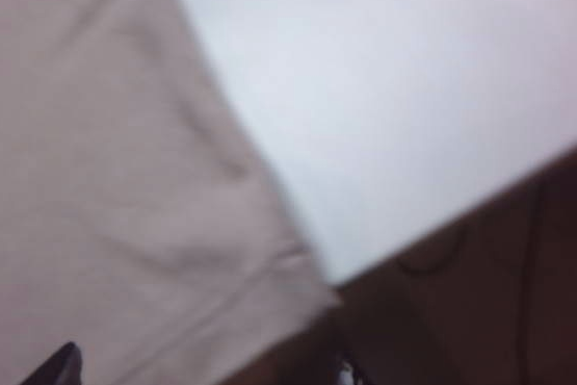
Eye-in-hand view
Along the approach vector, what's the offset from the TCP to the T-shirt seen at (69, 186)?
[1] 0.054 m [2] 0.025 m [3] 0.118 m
3
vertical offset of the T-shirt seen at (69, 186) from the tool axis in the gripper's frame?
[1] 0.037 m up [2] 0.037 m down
2
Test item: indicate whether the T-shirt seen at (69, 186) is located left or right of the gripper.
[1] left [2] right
1
